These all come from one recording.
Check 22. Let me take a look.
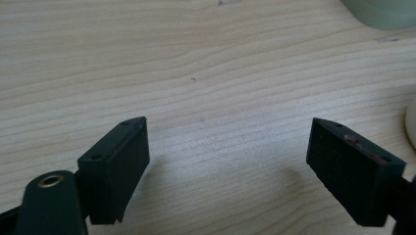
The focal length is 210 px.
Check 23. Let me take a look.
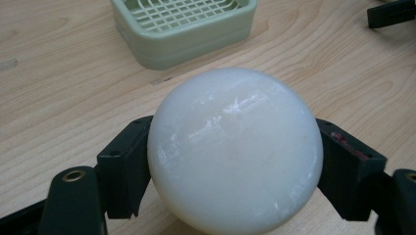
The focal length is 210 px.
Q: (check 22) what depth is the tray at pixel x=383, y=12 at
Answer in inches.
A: about 6.2 in
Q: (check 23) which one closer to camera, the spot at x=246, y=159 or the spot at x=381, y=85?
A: the spot at x=246, y=159
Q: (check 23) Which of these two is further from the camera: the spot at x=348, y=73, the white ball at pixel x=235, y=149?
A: the spot at x=348, y=73
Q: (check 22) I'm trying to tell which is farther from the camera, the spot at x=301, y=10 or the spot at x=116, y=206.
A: the spot at x=301, y=10
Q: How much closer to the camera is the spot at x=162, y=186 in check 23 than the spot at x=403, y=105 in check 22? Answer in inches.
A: 2.3 in
